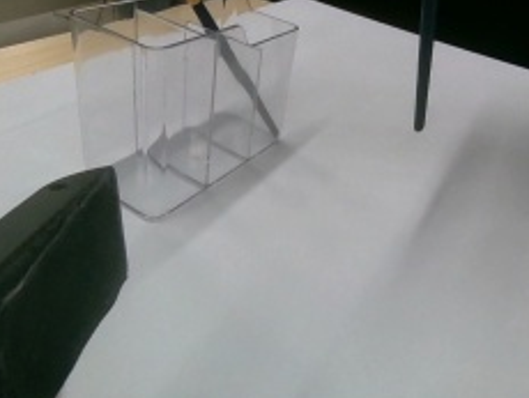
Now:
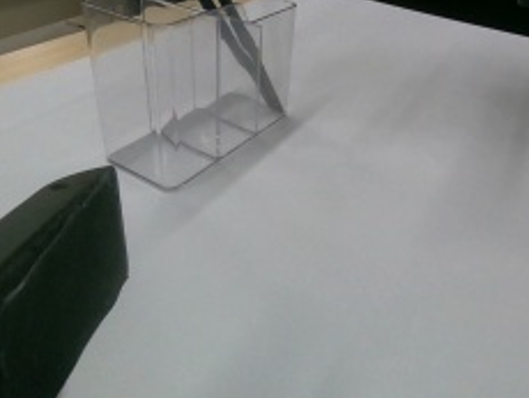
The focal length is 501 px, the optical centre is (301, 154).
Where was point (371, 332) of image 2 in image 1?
[363, 393]
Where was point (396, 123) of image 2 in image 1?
[394, 153]
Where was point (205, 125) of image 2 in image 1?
[195, 147]
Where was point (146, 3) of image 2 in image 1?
[139, 17]
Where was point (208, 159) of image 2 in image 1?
[195, 186]
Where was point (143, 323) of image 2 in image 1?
[116, 373]
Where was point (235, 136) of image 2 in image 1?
[226, 162]
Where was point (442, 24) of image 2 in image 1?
[442, 48]
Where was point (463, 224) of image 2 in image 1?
[461, 271]
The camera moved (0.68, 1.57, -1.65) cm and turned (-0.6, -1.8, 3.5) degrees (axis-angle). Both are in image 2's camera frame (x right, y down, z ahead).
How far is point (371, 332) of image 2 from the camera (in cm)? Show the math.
In image 1: (363, 393)
Lens distortion: small
Without the rotation = (363, 393) rotated by (0.6, 1.8, -3.5) degrees = (393, 383)
Shift in y = 383 − 332 = 51 px
Pixels from centre = 383 − 154 = 229 px
Depth = (focal length × move down − pixels from centre × move ahead) / shift = (501 × 1.57 − 229 × (-1.65)) / 51 = (786.57 − (-377.85)) / 51 = 1164.42 / 51 = 22.8 cm
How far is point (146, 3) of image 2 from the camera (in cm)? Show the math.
In image 1: (139, 17)
Lens distortion: small
Without the rotation = (139, 17) rotated by (0.6, 1.8, -3.5) degrees = (148, 22)
Shift in y = 22 − 3 = 19 px
Pixels from centre = 22 − 154 = -132 px
Depth = (focal length × move down − pixels from centre × move ahead) / shift = (501 × 1.57 − (-132) × (-1.65)) / 19 = (786.57 − 217.8) / 19 = 568.77 / 19 = 29.9 cm
